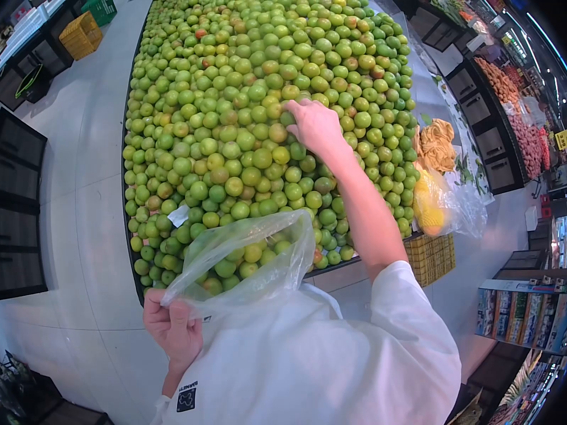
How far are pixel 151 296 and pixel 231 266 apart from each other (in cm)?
17.5

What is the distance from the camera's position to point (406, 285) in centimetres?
26.3

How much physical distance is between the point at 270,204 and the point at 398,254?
0.263 m

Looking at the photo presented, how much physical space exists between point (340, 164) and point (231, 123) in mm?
247

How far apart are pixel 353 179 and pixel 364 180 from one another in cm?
2.0

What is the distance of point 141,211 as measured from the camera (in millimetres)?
446

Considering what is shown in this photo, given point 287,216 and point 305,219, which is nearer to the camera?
point 287,216

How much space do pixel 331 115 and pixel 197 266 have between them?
12.09 inches

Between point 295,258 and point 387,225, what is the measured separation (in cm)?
16.0

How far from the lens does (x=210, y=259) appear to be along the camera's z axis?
0.791 feet

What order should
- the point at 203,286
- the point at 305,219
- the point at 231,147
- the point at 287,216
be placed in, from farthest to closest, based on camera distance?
the point at 231,147, the point at 203,286, the point at 305,219, the point at 287,216

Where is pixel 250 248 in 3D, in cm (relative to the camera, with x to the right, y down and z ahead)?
(-5.9, 6.5, 38.6)

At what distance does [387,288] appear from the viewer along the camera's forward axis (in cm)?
27.9

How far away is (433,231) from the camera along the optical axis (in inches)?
20.97

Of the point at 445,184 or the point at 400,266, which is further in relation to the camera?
the point at 445,184

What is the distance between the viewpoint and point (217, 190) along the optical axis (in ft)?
1.380

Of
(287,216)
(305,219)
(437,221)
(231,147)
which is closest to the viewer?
(287,216)

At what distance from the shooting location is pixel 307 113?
13.10 inches

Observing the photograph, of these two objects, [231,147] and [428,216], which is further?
[428,216]

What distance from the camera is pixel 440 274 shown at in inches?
41.34

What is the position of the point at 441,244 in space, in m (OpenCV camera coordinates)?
(0.979, 0.187, 1.074)

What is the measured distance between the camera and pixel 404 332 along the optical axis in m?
0.199

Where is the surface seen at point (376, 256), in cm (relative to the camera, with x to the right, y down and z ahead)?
(15.7, 7.2, 33.6)
